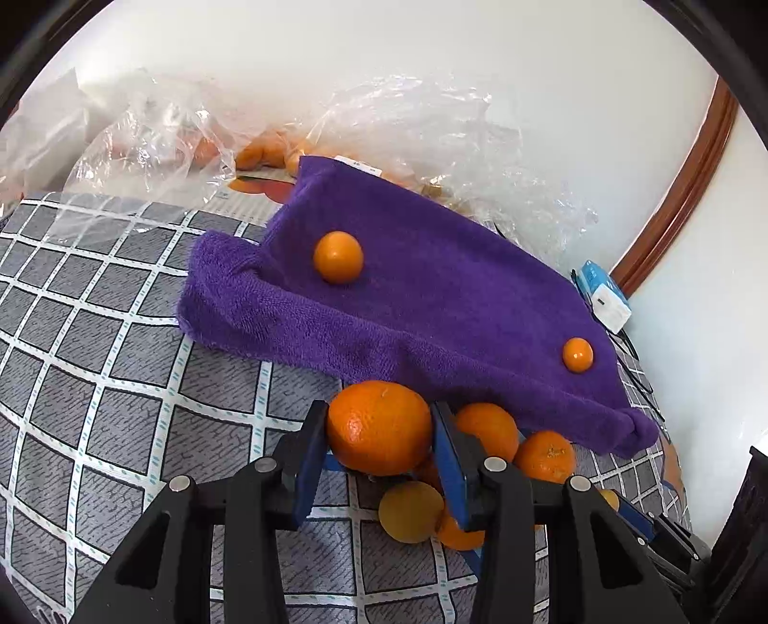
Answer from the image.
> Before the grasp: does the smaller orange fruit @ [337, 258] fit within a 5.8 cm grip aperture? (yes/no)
yes
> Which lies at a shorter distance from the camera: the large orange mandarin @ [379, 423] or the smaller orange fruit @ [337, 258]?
the large orange mandarin
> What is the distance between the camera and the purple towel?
about 21.9 cm
